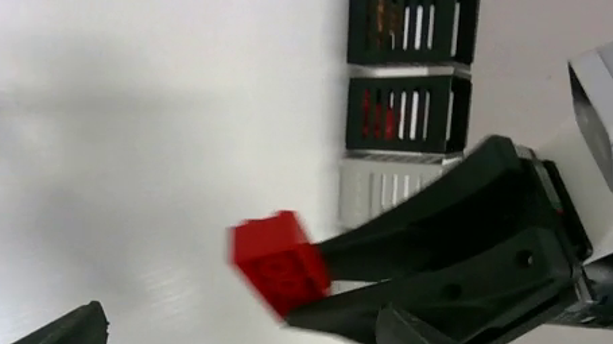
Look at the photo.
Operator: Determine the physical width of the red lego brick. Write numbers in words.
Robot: Thirty-three millimetres.
